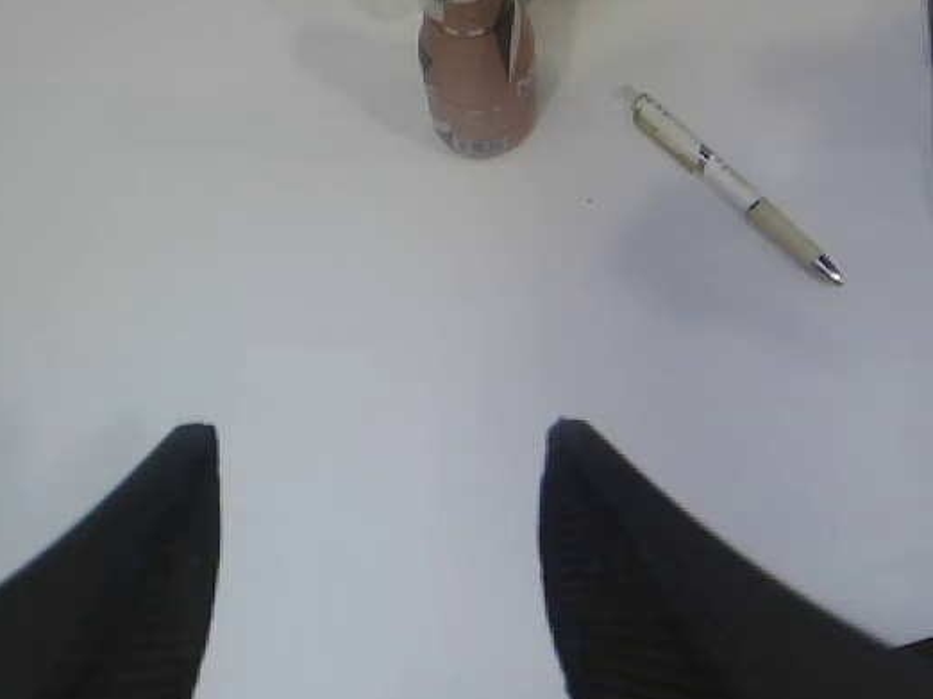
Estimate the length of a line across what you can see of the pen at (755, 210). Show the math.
Real size: about 14.9 cm
Edge pixels: (620, 90), (838, 283)
Apparent size = sqrt((838 - 620)^2 + (283 - 90)^2) = 291 px
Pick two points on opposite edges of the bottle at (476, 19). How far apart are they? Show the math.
Real size: about 5.0 cm
Edge pixels: (424, 19), (528, 19)
Apparent size = 528 - 424 = 104 px
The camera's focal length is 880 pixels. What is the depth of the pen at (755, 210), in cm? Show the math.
Depth = focal length * real size / apparent size = 880 * 14.9 / 291 = 45.1 cm
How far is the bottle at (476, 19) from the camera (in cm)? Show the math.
Depth = focal length * real size / apparent size = 880 * 5.0 / 104 = 42.3 cm
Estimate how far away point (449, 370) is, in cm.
45.3
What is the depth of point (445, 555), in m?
0.422
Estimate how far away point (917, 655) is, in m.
0.375
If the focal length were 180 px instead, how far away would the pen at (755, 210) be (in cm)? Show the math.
Depth = focal length * real size / apparent size = 180 * 14.9 / 291 = 9.2 cm
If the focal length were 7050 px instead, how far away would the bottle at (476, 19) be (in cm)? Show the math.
Depth = focal length * real size / apparent size = 7050 * 5.0 / 104 = 338.9 cm
